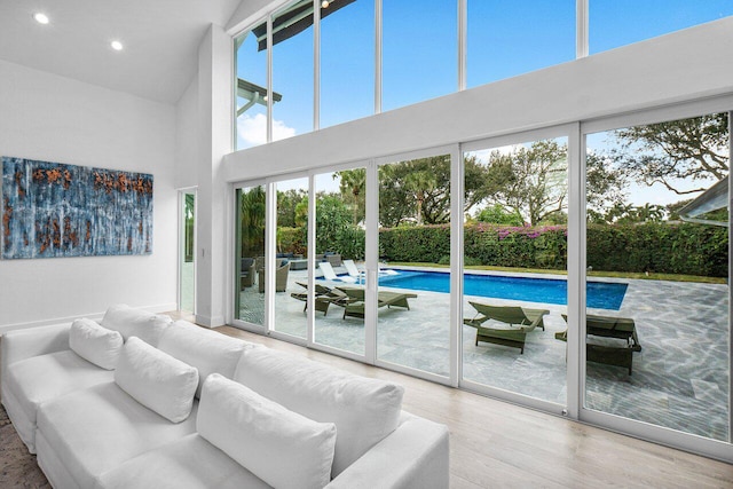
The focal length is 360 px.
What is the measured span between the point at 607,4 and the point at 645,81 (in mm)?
726

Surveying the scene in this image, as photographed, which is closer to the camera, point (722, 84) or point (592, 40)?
point (722, 84)

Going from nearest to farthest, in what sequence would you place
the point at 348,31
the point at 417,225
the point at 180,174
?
the point at 417,225
the point at 348,31
the point at 180,174

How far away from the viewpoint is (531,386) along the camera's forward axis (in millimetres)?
2861

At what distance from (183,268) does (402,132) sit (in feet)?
15.9

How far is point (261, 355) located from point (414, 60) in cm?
314

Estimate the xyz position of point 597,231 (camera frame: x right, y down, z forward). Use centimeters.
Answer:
(165, -9, 261)

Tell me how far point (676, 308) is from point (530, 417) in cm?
121

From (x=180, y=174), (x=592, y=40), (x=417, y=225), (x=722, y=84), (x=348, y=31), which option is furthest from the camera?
(x=180, y=174)

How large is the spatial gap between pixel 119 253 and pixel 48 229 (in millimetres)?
917

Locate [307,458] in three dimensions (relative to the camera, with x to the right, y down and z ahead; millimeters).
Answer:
(-201, 728, 1240)

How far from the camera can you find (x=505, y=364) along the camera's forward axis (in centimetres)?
301

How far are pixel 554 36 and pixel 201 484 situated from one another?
355cm

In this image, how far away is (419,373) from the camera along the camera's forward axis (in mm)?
3457

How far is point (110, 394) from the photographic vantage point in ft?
6.82

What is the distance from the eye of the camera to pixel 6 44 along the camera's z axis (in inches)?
180

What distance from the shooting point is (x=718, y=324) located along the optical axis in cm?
221

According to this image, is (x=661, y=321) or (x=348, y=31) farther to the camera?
(x=348, y=31)

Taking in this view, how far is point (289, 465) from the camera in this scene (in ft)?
4.14

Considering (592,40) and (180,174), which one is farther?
(180,174)

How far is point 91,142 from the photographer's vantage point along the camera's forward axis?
5.46 meters

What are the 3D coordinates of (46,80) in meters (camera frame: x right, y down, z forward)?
(-4.44, -2.27, 5.05)

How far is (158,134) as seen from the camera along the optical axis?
20.4 feet
